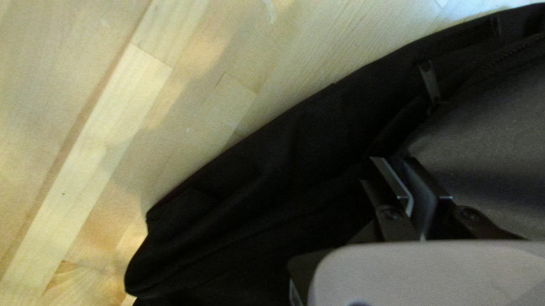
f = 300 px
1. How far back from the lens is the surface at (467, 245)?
about 0.080 m
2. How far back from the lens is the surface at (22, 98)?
about 0.183 m
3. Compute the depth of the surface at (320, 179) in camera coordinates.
about 0.238 m
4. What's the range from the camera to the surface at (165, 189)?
about 0.229 m
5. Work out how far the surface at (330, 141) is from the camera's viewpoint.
about 0.231 m
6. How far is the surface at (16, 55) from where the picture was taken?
about 0.175 m
